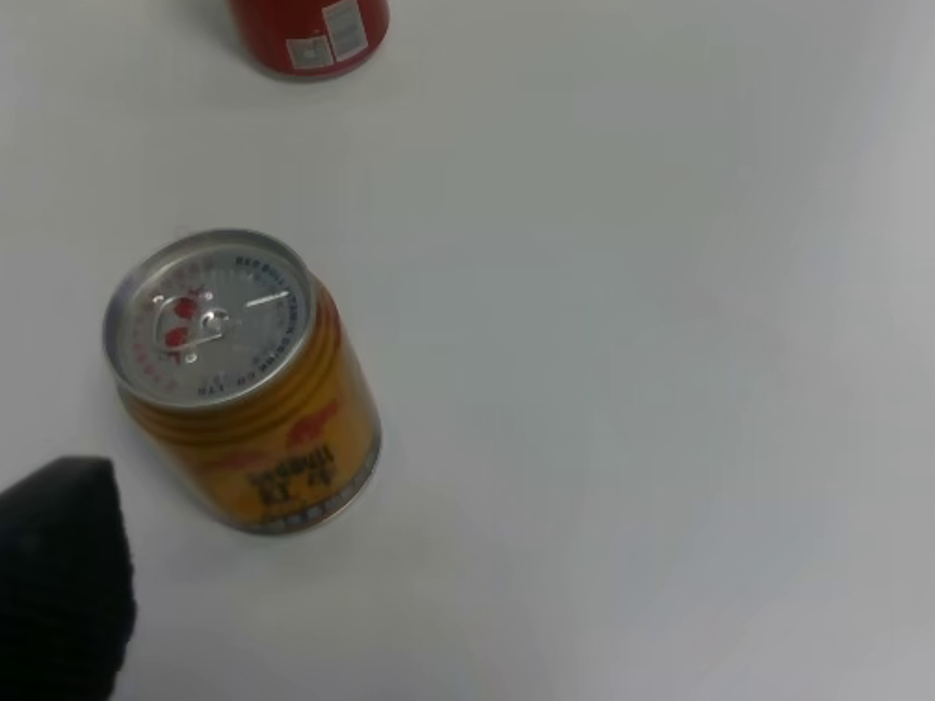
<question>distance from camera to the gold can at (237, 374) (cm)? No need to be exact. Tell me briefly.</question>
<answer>Roughly 30 cm.</answer>
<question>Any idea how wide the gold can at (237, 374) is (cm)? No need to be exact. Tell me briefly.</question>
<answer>Maybe 6 cm.</answer>
